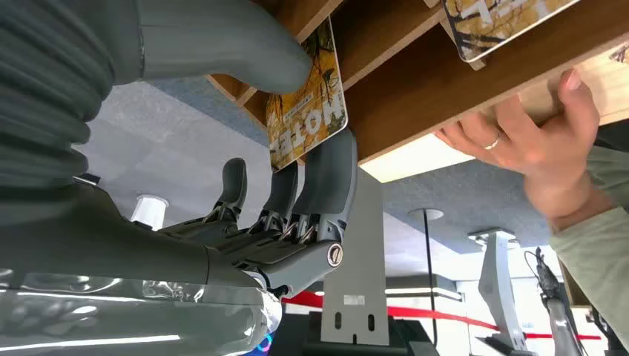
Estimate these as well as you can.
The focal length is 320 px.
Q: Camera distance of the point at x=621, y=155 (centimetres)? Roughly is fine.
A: Approximately 56 cm.
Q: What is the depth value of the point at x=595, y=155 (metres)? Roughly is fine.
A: Maybe 0.59 m.
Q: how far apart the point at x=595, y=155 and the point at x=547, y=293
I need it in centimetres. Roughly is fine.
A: Somewhere around 129 cm.
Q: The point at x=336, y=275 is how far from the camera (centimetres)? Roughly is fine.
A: It's 108 cm away.
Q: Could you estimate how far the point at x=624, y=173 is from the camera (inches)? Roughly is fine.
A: It's roughly 22 in from the lens.
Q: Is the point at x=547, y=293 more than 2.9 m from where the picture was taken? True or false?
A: False
